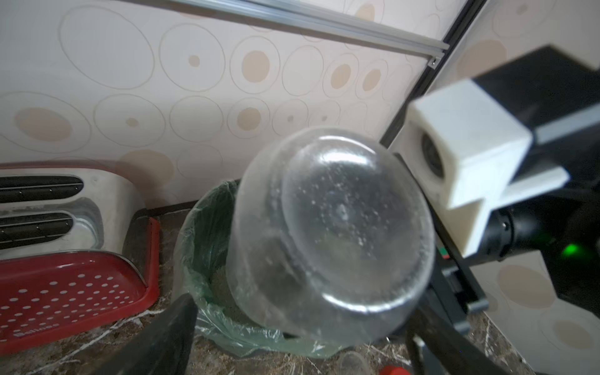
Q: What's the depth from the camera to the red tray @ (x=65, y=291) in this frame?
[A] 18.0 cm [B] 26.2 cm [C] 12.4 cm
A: B
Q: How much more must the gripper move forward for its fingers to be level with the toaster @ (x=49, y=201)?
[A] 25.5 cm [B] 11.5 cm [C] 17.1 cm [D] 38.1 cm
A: C
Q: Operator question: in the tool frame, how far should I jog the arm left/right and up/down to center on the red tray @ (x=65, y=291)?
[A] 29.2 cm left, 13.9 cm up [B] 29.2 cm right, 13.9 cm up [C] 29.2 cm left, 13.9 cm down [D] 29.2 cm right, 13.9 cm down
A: C
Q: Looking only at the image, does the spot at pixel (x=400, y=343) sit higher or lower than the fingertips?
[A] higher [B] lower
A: B
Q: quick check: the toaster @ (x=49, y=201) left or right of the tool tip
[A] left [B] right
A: A
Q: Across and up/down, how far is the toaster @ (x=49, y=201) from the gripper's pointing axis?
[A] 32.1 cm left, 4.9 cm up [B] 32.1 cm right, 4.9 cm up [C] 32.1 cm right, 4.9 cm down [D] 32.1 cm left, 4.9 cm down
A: D
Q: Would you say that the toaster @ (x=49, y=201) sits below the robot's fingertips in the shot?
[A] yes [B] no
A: B
